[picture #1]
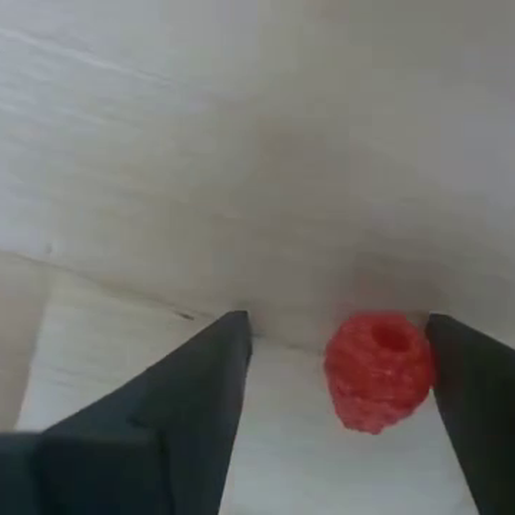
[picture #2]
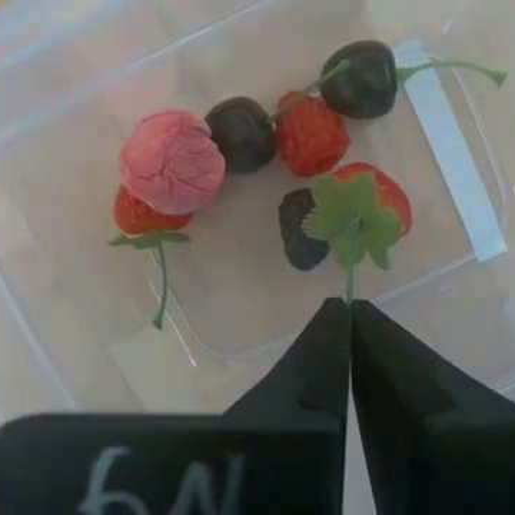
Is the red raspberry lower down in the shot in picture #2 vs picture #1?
no
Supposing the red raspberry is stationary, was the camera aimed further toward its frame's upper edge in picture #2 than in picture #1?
no
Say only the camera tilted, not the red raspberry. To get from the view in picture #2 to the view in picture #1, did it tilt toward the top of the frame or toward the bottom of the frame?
toward the top of the frame
